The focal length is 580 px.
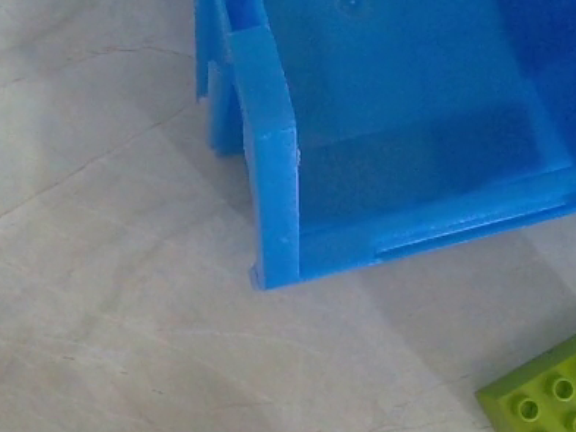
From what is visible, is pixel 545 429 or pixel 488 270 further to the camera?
pixel 488 270

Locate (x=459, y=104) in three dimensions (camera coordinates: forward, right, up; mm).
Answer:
(266, 74, 48)

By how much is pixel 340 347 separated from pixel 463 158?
9.8 centimetres

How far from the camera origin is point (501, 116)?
267mm

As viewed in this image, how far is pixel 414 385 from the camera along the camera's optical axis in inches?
9.65

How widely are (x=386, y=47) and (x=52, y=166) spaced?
0.154m

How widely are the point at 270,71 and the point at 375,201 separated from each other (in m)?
0.124

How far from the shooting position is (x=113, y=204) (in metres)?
0.238

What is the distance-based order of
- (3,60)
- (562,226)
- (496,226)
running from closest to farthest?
(496,226), (3,60), (562,226)

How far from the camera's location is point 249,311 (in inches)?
9.43

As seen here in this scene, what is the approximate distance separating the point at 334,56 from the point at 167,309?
0.131 m

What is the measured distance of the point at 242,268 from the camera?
24.2 cm

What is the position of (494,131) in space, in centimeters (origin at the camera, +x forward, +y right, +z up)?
(26.6, 8.9, 3.6)

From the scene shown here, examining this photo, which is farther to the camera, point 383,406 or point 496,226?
point 383,406

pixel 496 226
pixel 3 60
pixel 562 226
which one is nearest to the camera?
pixel 496 226

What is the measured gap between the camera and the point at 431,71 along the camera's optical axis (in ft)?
0.875

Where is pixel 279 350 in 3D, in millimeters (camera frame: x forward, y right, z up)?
(239, -4, -57)

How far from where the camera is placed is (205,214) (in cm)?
24.3

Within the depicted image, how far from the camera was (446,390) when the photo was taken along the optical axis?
9.73 inches

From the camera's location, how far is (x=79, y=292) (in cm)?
22.9

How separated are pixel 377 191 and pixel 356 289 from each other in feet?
0.141

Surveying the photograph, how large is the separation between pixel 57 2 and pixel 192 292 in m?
0.140

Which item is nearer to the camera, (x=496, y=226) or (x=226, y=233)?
(x=496, y=226)
